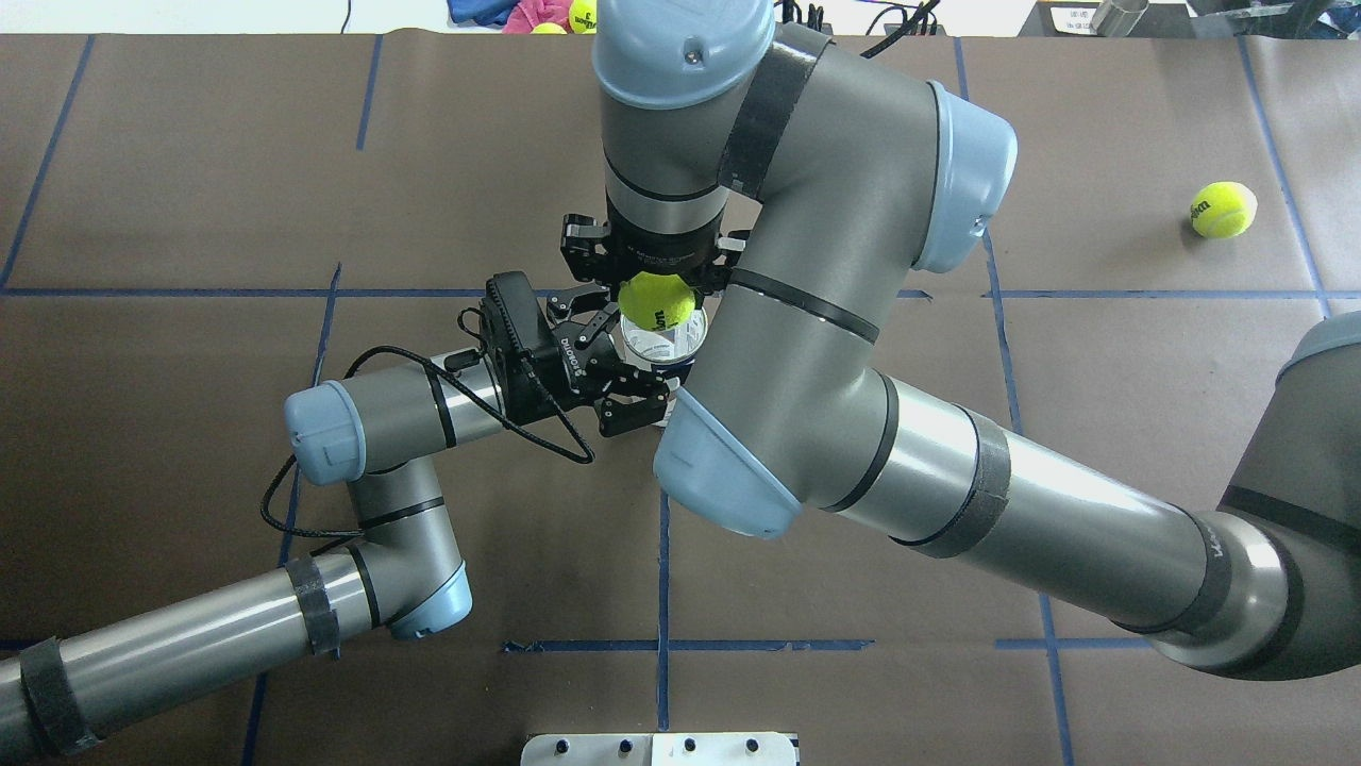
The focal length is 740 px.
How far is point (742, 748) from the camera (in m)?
0.708
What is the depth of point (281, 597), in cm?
58.7
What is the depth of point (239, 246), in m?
0.919
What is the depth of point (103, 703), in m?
0.516
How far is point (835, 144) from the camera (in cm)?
31.8
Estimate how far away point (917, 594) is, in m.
0.776
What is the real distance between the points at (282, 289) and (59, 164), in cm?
35.9
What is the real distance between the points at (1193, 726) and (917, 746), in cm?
27.6
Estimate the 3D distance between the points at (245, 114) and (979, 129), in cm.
100.3
